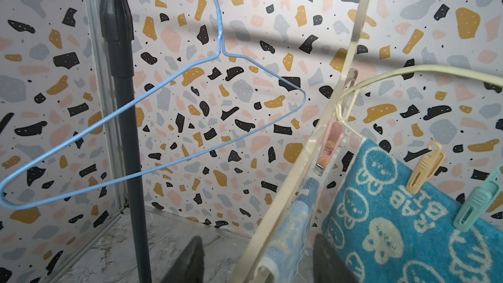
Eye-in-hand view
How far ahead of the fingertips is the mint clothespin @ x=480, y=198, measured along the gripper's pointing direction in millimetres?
96 millimetres
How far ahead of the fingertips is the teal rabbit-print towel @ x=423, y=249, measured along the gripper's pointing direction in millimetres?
107 millimetres
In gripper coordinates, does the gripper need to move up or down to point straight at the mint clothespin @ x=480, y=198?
down
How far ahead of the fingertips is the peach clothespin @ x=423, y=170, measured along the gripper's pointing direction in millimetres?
143 millimetres
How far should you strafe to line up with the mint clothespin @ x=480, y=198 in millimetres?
right: 212 millimetres
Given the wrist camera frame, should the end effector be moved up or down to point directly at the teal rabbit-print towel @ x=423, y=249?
down
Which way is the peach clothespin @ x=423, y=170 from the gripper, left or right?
right
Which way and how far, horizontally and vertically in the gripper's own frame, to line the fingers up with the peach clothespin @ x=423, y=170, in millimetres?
right: 191 millimetres, then down: 72 millimetres
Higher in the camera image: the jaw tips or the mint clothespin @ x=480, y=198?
the mint clothespin @ x=480, y=198
